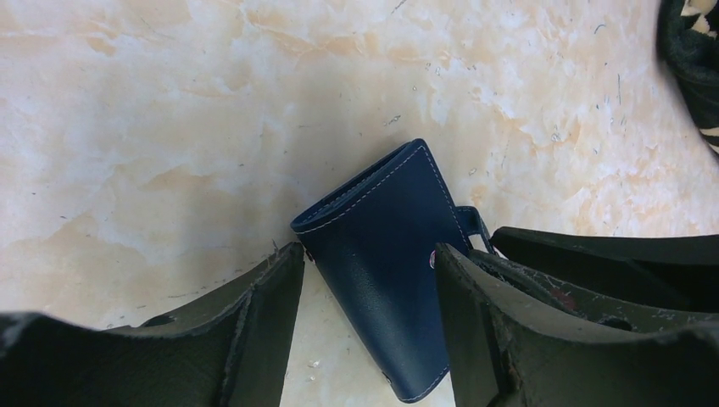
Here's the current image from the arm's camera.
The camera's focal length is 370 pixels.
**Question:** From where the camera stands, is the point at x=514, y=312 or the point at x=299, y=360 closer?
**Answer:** point at x=514, y=312

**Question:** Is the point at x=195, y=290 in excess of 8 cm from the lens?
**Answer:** Yes.

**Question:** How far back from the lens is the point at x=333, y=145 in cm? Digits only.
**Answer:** 16.0

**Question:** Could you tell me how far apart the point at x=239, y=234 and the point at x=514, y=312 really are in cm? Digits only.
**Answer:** 10.2

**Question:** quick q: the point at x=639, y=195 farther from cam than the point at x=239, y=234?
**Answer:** Yes.

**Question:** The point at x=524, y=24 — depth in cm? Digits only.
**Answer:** 22.6

